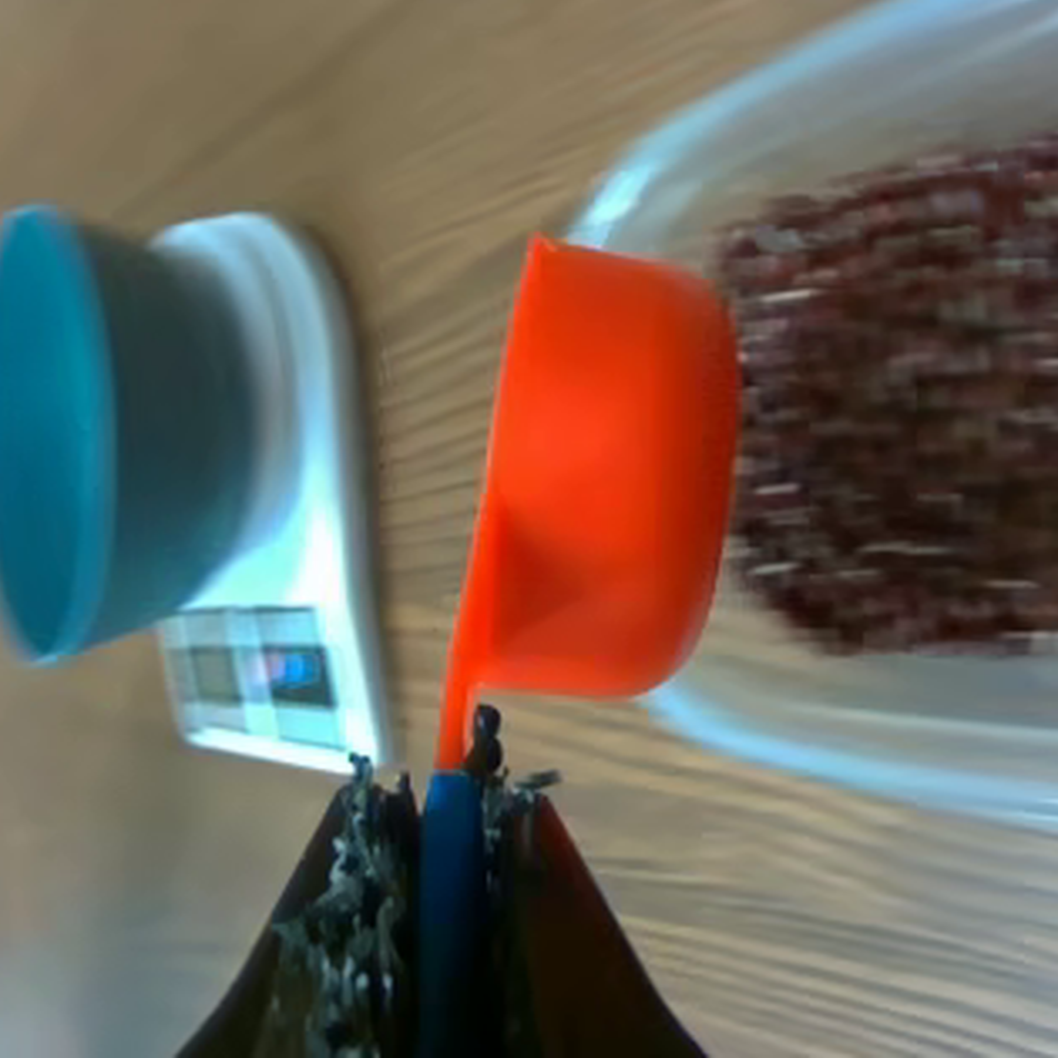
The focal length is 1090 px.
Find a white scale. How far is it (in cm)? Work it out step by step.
Pixel: (273, 639)
Opposite edges: (237, 216), (280, 759)
Span in the image = sqrt((280 - 237)**2 + (759 - 216)**2) = 545 px
Real span ~ 21.4 cm
Depth = focal length * real span / span in the image = 1090 * 21.4 / 545 = 42.8 cm
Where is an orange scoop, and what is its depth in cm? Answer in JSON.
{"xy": [616, 401], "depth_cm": 13.2}
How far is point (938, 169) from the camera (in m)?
0.194
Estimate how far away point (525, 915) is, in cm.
6.9
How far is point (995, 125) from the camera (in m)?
0.184
